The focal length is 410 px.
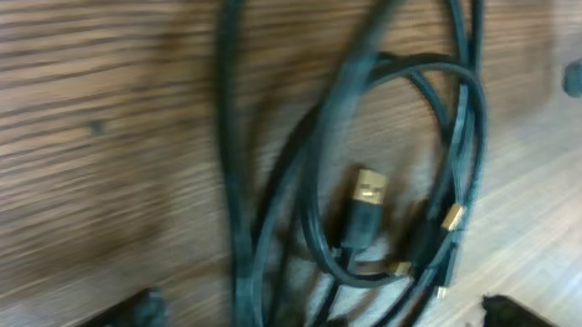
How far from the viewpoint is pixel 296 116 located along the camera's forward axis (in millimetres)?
136

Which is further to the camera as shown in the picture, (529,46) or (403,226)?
(529,46)

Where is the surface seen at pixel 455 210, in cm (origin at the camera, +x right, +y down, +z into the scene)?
(8.1, 2.3, 19.0)

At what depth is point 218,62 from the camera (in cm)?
11.7

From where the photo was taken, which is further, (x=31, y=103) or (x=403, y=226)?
(x=403, y=226)

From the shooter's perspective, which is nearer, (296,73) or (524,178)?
(296,73)

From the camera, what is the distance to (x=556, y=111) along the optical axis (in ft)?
0.797

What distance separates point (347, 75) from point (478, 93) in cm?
7.6

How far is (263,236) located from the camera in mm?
136

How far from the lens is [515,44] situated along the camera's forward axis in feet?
0.654

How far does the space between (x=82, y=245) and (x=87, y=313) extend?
0.066ft

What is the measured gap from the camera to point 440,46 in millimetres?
167

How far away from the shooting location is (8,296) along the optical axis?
0.102 metres

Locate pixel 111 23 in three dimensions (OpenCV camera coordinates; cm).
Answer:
(-4.2, -3.4, 10.1)

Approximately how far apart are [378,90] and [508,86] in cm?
9.7

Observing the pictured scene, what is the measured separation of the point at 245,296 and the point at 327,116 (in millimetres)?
67

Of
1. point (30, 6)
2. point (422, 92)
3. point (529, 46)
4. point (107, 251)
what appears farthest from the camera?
point (529, 46)

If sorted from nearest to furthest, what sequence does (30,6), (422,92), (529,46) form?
(30,6), (422,92), (529,46)

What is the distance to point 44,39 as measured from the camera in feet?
0.311

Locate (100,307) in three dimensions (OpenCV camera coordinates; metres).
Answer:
(-0.052, 0.040, 0.115)

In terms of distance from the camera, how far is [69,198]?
10.5 centimetres

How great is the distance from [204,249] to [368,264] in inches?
3.05

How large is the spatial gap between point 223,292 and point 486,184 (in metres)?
0.156
